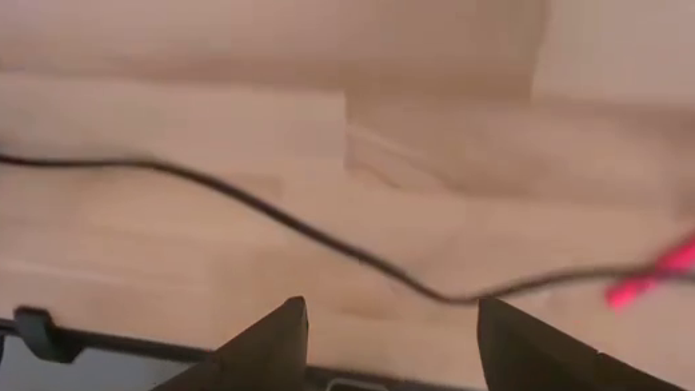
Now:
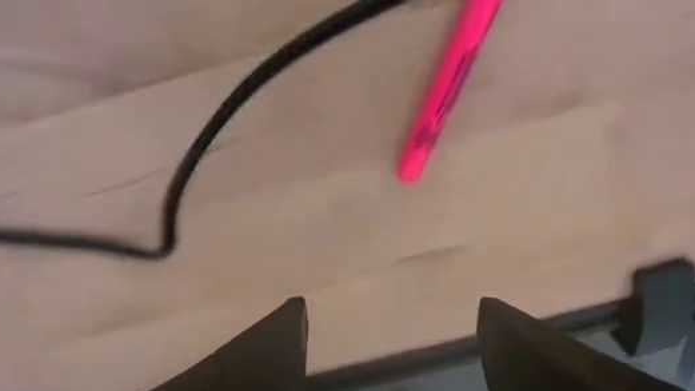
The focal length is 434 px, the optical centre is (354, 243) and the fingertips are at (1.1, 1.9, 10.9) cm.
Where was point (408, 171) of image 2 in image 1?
[618, 304]
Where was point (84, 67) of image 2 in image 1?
[449, 173]
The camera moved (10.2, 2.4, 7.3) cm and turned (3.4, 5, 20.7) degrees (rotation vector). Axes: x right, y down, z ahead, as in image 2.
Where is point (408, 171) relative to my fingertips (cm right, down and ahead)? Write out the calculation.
Same point in image 1: (618, 304)
Lens distortion: small
With the camera's turn undone = (618, 304) rotated by (-3.4, -5, -20.7) degrees = (579, 240)
Shift in x = 579 - 408 = 171 px
Pixels from centre = 579 - 354 = 225 px
Depth = (focal length * move right - pixels from centre * move ahead) / shift = (434 * 10.2 - 225 * 7.3) / 171 = (4426.8 - 1642.5) / 171 = 2784.3 / 171 = 16.3 cm
Right of the camera = (x - centre x) * depth / focal length = (408 - 354) * 16.3 / 434 = 2.0 cm
Down from the camera = (y - centre y) * depth / focal length = (171 - 243) * 16.3 / 434 = -2.7 cm
Offset = (right, down, depth) - fingertips = (2.0, -2.7, 16.3) - (1.1, 1.9, 10.9) = (0.9, -4.6, 5.4) cm
Would closing now pinch that exact spot? no
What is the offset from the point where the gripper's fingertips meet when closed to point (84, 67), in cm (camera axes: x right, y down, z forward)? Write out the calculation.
Same point in image 1: (449, 173)
Lens distortion: small
With the camera's turn undone = (449, 173) rotated by (-3.4, -5, -20.7) degrees = (385, 178)
Shift in x = 385 - 84 = 301 px
Pixels from centre = 385 - 354 = 31 px
Depth = (focal length * move right - pixels from centre * move ahead) / shift = (434 * 10.2 - 31 * 7.3) / 301 = (4426.8 - 226.3) / 301 = 4200.5 / 301 = 14.0 cm
Right of the camera = (x - centre x) * depth / focal length = (84 - 354) * 14.0 / 434 = -8.7 cm
Down from the camera = (y - centre y) * depth / focal length = (67 - 243) * 14.0 / 434 = -5.7 cm
Offset = (right, down, depth) - fingertips = (-8.7, -5.7, 14.0) - (1.1, 1.9, 10.9) = (-9.8, -7.6, 3.1) cm
Would closing now pinch that exact spot? no
